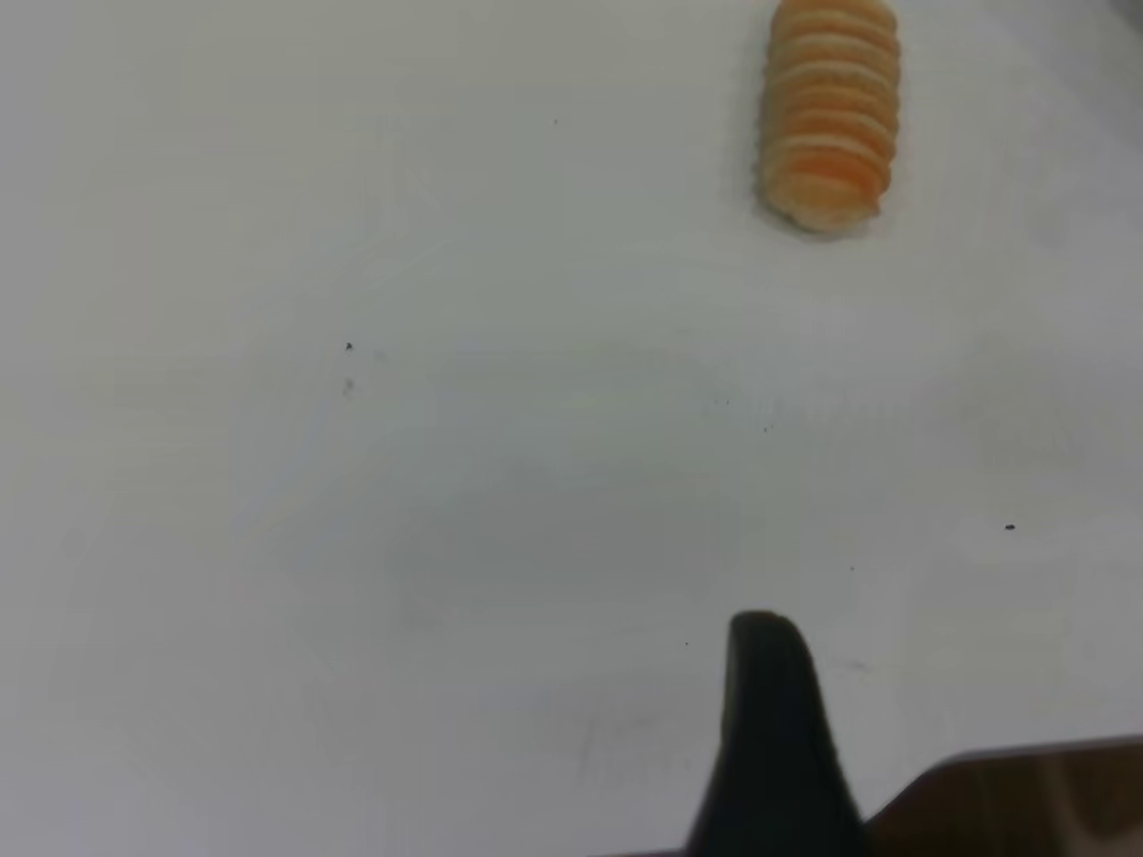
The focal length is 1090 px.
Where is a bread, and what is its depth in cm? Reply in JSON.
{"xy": [834, 52], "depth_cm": 52.2}
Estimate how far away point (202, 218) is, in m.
0.538
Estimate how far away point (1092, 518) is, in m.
0.455
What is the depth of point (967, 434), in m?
0.475
